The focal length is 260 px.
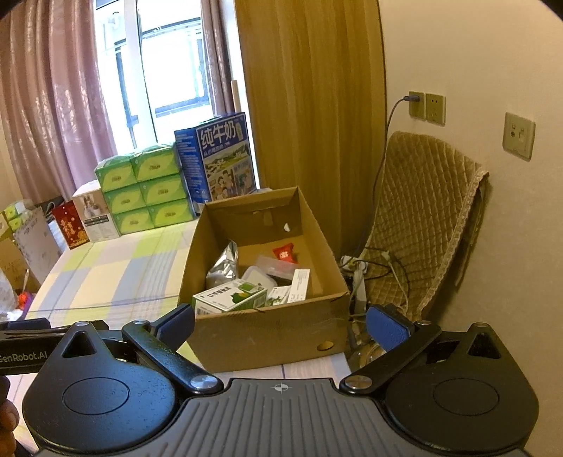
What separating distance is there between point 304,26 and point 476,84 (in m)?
0.545

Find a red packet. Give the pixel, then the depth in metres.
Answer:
[284,254], 0.536 metres

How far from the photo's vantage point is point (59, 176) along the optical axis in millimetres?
1298

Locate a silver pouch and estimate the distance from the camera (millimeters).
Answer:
(223, 267), 478 millimeters

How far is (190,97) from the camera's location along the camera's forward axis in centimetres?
272.2

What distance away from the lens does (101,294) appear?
53.6cm

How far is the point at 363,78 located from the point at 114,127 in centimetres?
148.6

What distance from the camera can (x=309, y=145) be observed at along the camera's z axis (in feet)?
2.815

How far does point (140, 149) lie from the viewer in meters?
0.664

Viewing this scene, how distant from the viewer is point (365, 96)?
79.6cm

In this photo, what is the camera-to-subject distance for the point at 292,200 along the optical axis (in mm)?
579

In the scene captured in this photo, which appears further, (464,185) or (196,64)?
(196,64)

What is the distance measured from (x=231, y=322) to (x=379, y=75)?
931mm

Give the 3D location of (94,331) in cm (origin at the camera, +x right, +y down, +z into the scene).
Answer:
(-6.4, 3.0, 7.1)

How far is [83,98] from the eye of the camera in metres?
1.125

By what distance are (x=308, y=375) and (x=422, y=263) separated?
553 mm

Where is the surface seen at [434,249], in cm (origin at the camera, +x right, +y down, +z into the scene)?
(43.4, 1.5, 65.5)

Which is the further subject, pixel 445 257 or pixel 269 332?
pixel 445 257

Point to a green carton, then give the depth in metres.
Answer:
[231, 299], 0.348 metres

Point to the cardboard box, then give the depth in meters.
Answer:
(267,338), 0.322 meters

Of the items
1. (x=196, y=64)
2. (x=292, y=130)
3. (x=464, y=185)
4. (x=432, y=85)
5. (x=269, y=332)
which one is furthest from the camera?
(x=196, y=64)
